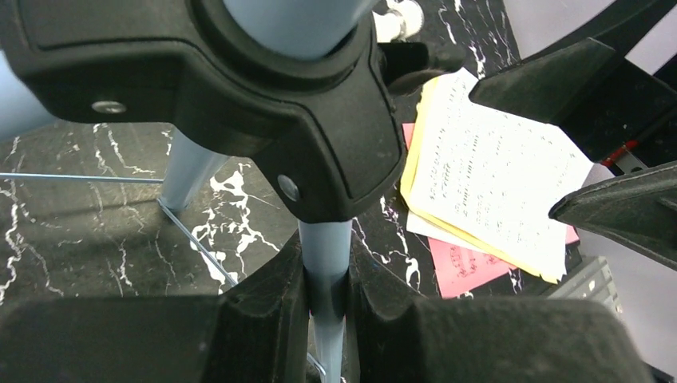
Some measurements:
| true distance the surface at (105, 345) to the surface at (257, 302) | 0.043 m |
| the surface at (481, 27) camera depth | 0.499 m |
| more distant: the surface at (105, 345) or the surface at (259, 250) | the surface at (259, 250) |
| farthest of the surface at (627, 159) and the surface at (563, 289) | the surface at (563, 289) |
| farther item, the surface at (106, 265) vs the surface at (257, 302) | the surface at (106, 265) |
| distance from the surface at (259, 250) to the surface at (106, 265) | 0.114 m |
